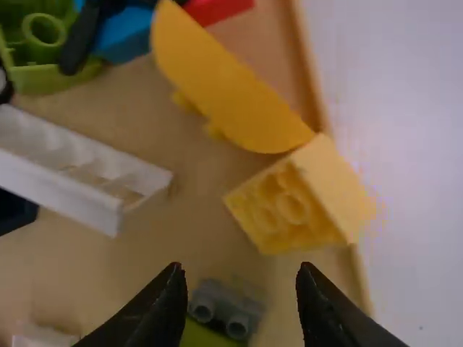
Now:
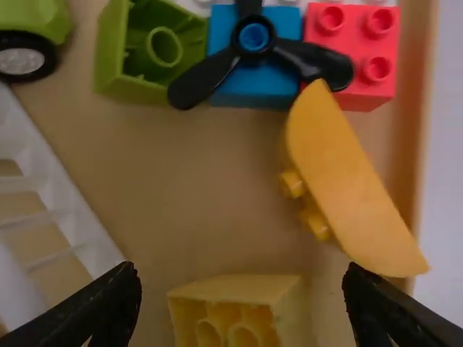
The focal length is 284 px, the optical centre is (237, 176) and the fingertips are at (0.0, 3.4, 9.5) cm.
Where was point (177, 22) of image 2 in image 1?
[45, 1]
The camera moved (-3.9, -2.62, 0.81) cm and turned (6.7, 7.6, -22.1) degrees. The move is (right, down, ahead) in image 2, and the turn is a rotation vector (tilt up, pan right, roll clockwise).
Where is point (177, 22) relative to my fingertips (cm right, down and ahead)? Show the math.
Match in image 1: (45, 1)
Lens distortion: small
With the camera's turn undone = (45, 1) rotated by (-6.7, -7.6, 22.1) degrees = (82, -34)
Disparity in x = 82 - 177 = -95 px
Pixels from centre = 82 - 237 = -155 px
Depth = (focal length · move right - pixels from centre · move ahead) / disparity = (284 · (-3.9) - (-155) · 0.81) / (-95) = (-1107.6 - (-125.55)) / (-95) = -982.05 / (-95) = 10.3 cm
Right of the camera = (x - centre x) · depth / focal length = (177 - 237) · 10.3 / 284 = -2.2 cm
Down from the camera = (y - centre y) · depth / focal length = (22 - 176) · 10.3 / 284 = -5.6 cm
From the fingertips = (right, down, depth) - fingertips = (-2.2, -5.6, 10.3) - (0.0, 3.4, 9.5) = (-2.2, -9.0, 0.8) cm
Between the fingers? no
